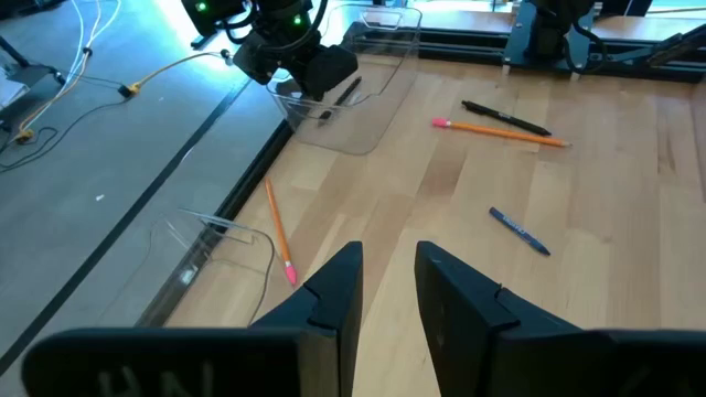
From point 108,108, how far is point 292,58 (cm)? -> 248.7 centimetres
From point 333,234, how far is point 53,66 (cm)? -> 344.2 centimetres
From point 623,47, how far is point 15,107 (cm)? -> 347.4 centimetres
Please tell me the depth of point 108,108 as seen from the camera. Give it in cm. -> 234.5 centimetres
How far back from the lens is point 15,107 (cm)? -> 251.3 centimetres
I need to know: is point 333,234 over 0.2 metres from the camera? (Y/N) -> Y
